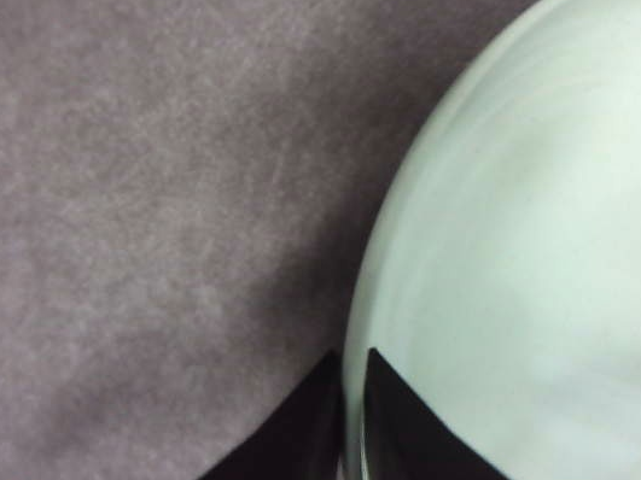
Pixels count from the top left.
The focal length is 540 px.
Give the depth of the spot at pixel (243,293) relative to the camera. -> 0.146 metres
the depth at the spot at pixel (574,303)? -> 0.157 metres
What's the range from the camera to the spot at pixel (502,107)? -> 0.133 metres
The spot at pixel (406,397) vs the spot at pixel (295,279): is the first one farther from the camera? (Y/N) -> N
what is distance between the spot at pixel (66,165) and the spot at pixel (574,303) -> 0.141 metres
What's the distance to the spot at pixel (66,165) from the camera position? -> 0.134 metres
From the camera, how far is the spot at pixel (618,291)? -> 0.161 metres
